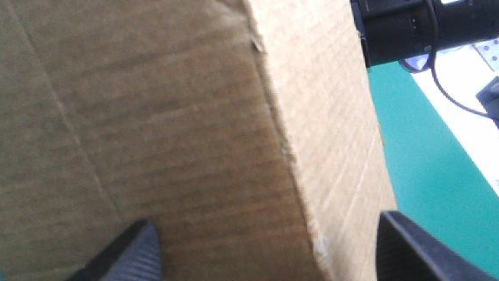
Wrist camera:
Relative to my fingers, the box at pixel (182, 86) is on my left.
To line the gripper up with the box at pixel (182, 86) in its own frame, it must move 47 mm up.
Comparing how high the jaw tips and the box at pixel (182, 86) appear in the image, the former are lower.
